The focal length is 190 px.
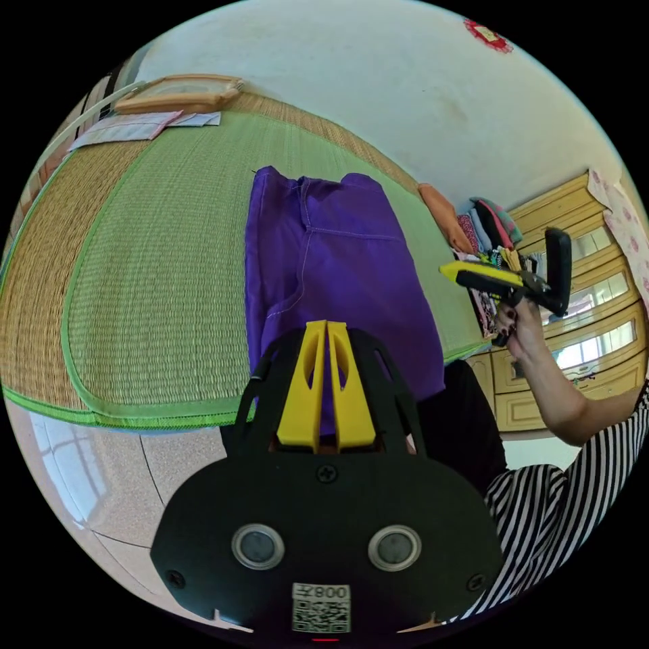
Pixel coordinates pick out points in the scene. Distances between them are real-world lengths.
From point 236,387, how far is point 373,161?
4.396 ft

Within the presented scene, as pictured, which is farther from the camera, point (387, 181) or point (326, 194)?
point (387, 181)

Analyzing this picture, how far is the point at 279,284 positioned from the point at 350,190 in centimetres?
40.7

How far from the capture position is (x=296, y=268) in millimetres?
354

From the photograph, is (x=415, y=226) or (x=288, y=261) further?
(x=415, y=226)

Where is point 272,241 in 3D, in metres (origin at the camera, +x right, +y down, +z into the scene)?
(-0.105, -0.176, 0.345)

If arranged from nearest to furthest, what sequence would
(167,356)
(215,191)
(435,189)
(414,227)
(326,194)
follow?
(167,356) → (215,191) → (326,194) → (414,227) → (435,189)

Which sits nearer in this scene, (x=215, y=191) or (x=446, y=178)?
(x=215, y=191)

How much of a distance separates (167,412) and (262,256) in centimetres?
30.6

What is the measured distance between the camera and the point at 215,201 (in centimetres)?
32.9

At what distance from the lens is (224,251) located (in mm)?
318

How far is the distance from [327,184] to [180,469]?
4.791 feet

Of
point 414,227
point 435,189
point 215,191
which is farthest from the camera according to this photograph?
point 435,189

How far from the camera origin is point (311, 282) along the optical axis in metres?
0.356

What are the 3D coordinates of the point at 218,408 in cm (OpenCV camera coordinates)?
(-16.0, 11.5, 24.2)

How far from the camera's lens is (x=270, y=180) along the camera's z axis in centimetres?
35.4

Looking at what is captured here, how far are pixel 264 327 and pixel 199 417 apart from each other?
0.173 m

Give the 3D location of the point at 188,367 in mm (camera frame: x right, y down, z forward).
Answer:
(-205, 55, 238)

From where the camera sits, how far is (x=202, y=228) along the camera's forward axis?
302mm

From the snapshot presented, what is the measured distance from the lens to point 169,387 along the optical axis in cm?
21.4

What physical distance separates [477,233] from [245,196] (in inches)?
84.84

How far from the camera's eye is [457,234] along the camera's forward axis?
106.7cm

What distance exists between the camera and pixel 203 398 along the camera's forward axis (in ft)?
0.773
